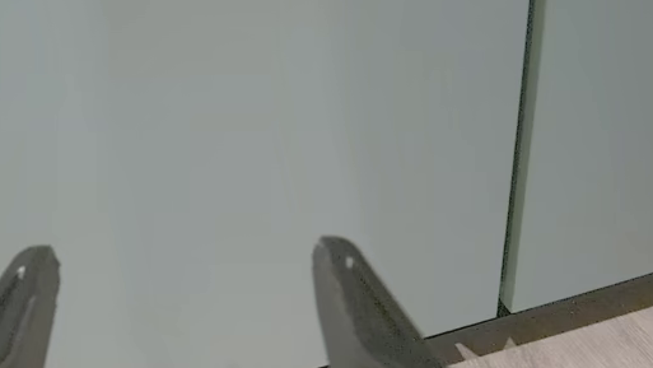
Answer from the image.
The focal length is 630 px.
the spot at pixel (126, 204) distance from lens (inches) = 14.6
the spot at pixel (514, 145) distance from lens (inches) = 18.0
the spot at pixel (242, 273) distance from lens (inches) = 17.3
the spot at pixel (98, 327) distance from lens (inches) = 16.7
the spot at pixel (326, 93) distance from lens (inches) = 14.8
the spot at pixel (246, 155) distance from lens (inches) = 15.0
